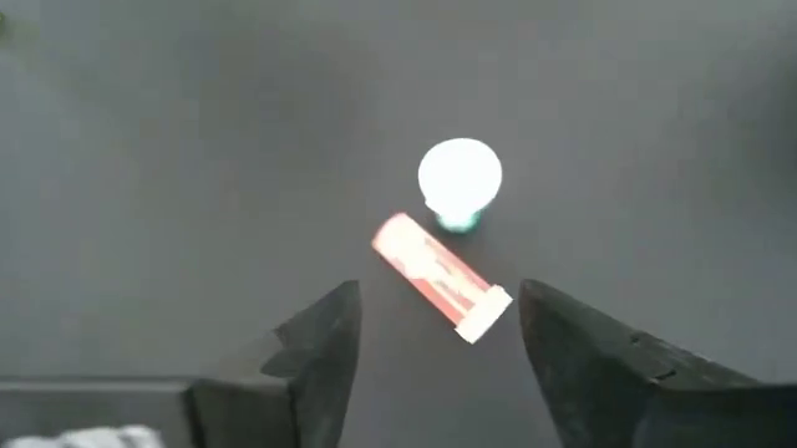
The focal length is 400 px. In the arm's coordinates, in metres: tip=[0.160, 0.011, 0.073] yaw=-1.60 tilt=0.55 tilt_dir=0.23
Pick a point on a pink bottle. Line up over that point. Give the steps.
Pink bottle: pixel (435, 276)
Spot straight below the gripper: (448, 295)
Offset right in the image ≈ -0.005 m
Offset up in the image ≈ 0.009 m
Image right, in the arm's axes = (cos(yaw), sin(yaw)) = (cos(-1.60), sin(-1.60)) = (-0.029, -1.000)
Image up, in the arm's axes = (-sin(yaw), cos(yaw)) = (1.000, -0.029)
Move = offset right × image right + offset up × image up = -0.005 × (-0.029, -1.000) + 0.009 × (1.000, -0.029) = (0.009, 0.005) m
Goal = tip + move = (0.160, 0.011) + (0.009, 0.005) = (0.169, 0.016) m
Length of the move = √(0.009² + 0.005²) = 0.010 m
Lined up already (within 0.02 m)? 0.010 < 0.02, so yes
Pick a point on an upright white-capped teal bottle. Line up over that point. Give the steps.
Upright white-capped teal bottle: pixel (460, 181)
Spot straight below the gripper: (448, 295)
Offset right in the image ≈ 0.007 m
Offset up in the image ≈ 0.039 m
Image right, in the arm's axes = (cos(yaw), sin(yaw)) = (cos(-1.60), sin(-1.60)) = (-0.029, -1.000)
Image up, in the arm's axes = (-sin(yaw), cos(yaw)) = (1.000, -0.029)
Move = offset right × image right + offset up × image up = 0.007 × (-0.029, -1.000) + 0.039 × (1.000, -0.029) = (0.039, -0.008) m
Goal = tip + move = (0.160, 0.011) + (0.039, -0.008) = (0.199, 0.003) m
Length of the move = √(0.039² + (-0.008)²) = 0.040 m
Lined up already (within 0.02 m)? 0.040 ≥ 0.02, so no
